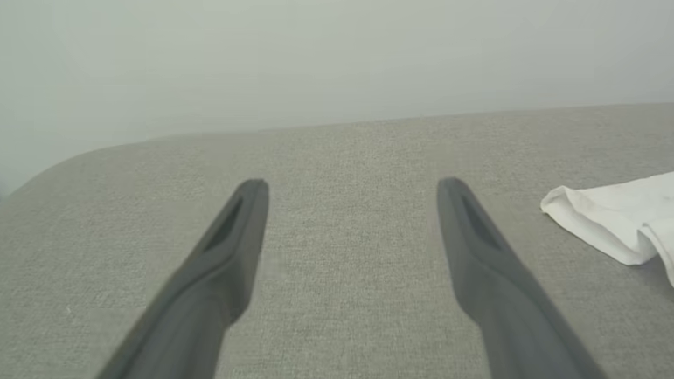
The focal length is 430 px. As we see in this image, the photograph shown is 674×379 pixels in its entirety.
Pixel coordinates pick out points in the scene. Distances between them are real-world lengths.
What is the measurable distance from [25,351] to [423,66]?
0.54 metres

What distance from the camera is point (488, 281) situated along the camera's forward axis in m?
0.08

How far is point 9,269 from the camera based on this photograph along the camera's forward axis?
329mm

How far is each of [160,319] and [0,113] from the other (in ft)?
2.79

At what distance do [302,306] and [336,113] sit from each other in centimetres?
44.8

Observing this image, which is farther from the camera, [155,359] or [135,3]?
[135,3]

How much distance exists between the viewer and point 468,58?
59.1 centimetres

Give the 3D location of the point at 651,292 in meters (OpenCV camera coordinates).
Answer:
(0.168, 0.055, 0.218)

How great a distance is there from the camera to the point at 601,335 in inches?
8.02

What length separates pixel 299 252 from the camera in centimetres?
28.5

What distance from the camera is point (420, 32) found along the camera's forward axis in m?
0.58

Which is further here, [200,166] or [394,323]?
[200,166]

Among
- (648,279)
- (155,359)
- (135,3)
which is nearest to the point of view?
(155,359)

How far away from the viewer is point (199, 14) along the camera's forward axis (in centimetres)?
59.4

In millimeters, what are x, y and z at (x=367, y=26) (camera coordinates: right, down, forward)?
(42, -227, 580)

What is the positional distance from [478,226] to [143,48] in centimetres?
66.1

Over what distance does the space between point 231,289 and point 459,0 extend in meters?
0.57

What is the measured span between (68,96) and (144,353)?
0.76 meters

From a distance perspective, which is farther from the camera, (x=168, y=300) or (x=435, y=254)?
(x=435, y=254)

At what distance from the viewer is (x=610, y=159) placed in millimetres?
322

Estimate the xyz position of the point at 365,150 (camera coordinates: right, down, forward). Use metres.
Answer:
(0.026, -0.037, 0.394)

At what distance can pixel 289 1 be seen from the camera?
57.1cm

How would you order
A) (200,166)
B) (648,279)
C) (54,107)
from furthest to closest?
(54,107)
(200,166)
(648,279)
